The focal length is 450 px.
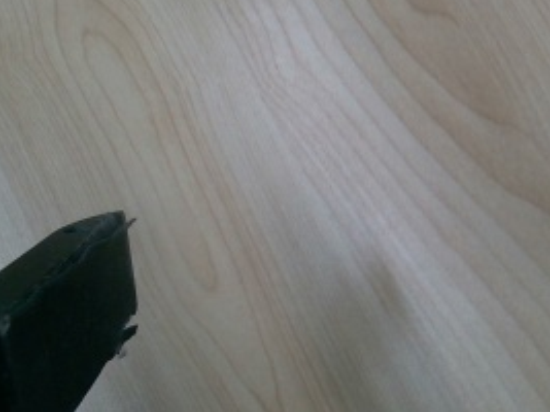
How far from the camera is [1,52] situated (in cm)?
16.5

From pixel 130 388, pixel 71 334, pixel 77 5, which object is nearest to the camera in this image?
pixel 71 334

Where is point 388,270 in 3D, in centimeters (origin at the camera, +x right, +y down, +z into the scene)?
(4.0, 2.3, 15.7)

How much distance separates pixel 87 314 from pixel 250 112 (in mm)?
104

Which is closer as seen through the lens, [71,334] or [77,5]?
[71,334]

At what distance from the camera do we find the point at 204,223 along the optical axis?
15.7 centimetres

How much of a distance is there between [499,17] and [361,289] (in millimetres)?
124

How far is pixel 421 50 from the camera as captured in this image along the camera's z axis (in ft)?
0.559

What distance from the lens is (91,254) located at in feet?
0.254

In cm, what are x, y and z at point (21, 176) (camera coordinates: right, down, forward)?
(-8.5, -1.0, 15.8)

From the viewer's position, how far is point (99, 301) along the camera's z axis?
8.0 centimetres

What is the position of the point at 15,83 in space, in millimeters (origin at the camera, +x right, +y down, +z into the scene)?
(-90, -43, 163)

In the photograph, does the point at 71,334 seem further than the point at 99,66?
No

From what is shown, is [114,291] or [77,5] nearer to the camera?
[114,291]

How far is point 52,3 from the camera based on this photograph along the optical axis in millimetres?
168

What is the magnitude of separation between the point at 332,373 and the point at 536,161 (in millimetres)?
111

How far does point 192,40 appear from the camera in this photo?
0.168m

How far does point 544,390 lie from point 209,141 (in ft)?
0.489

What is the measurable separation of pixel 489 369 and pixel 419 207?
0.062 m

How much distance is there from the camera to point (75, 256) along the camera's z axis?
0.074 m

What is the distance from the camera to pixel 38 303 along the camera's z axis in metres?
0.064

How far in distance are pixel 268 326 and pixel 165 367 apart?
0.036 metres

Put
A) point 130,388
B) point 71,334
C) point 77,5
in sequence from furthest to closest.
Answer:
point 77,5, point 130,388, point 71,334
